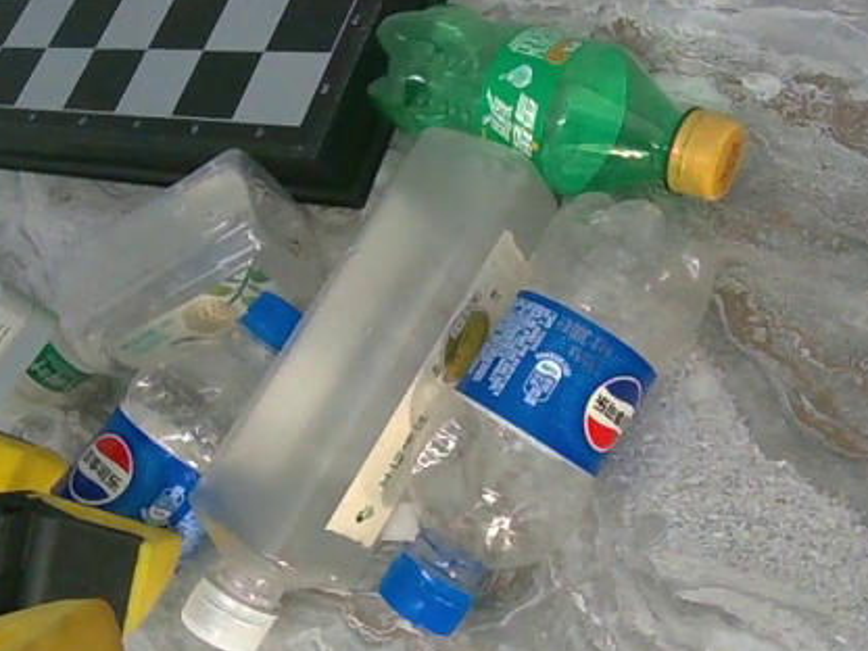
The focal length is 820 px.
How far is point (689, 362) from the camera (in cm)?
30.4
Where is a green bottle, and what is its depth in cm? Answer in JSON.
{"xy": [547, 99], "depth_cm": 30.0}
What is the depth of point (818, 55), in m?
0.34
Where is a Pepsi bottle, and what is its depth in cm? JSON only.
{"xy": [558, 378], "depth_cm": 25.7}
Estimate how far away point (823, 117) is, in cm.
32.6
